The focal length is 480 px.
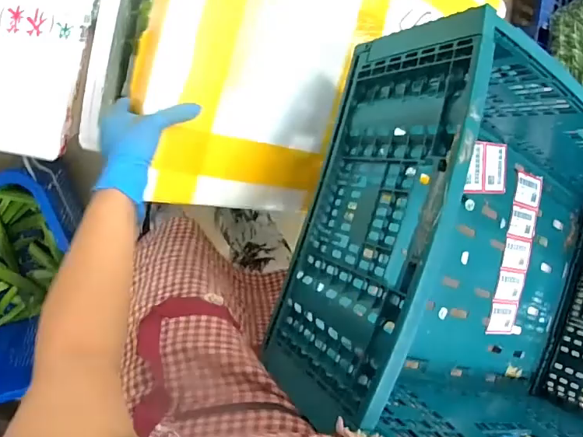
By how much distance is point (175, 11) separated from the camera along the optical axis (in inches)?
18.71

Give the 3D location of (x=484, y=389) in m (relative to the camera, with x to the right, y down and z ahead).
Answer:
(0.328, 0.272, 0.709)

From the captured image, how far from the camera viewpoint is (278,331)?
52.8 centimetres

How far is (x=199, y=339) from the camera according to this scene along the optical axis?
0.505 metres

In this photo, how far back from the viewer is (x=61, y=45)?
59.8cm

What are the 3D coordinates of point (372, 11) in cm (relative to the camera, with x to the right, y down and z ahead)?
(12.1, -28.2, 61.2)

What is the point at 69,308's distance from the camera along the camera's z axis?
366mm

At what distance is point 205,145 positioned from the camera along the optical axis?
54.5cm

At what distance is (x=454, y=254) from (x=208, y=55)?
0.421m

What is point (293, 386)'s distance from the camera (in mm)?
453

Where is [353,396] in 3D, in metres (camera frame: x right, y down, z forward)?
(0.055, 0.145, 0.374)

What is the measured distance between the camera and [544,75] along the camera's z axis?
41.3 cm

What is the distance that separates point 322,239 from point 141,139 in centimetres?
22.5

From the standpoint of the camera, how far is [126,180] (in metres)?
0.472
